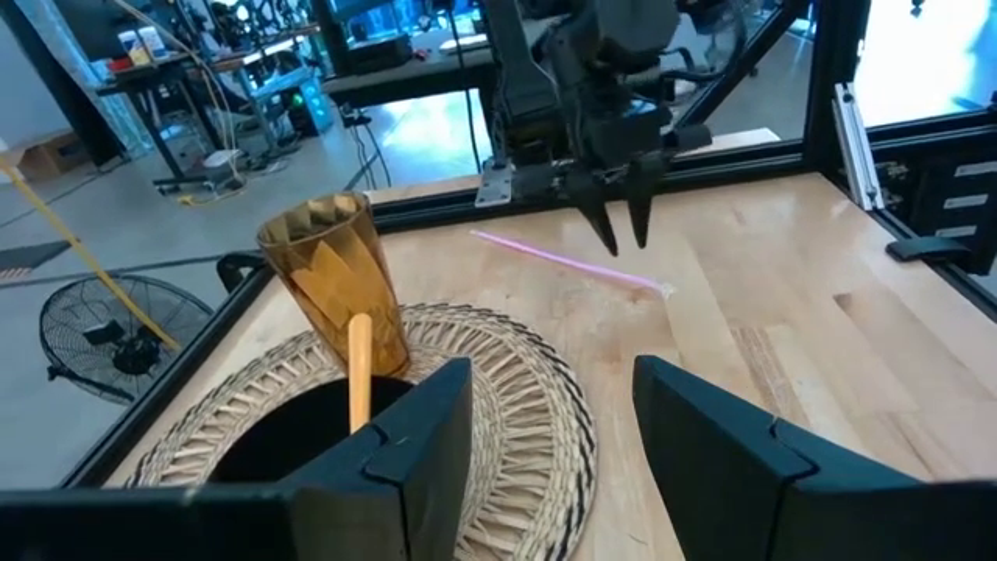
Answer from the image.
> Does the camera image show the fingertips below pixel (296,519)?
no
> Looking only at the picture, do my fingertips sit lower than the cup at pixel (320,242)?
yes
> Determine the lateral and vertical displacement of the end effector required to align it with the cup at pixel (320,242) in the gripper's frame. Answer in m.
left by 0.143 m, then down by 0.039 m
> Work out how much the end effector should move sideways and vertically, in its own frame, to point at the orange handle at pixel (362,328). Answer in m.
left by 0.117 m, then down by 0.103 m
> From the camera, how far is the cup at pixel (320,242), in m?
0.364 m
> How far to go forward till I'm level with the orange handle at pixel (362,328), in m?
0.249 m
